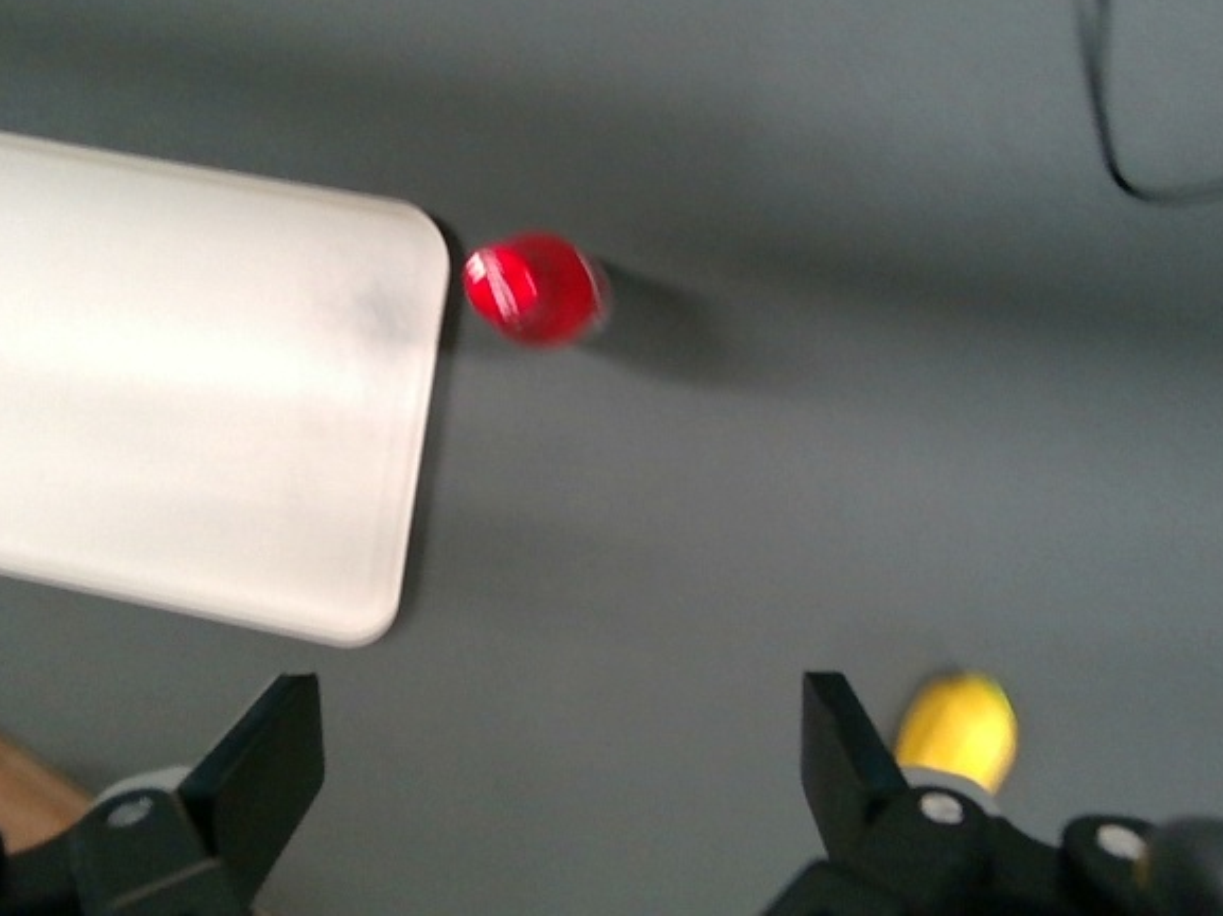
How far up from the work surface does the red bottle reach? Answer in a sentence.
I'd say 16.6 centimeters.
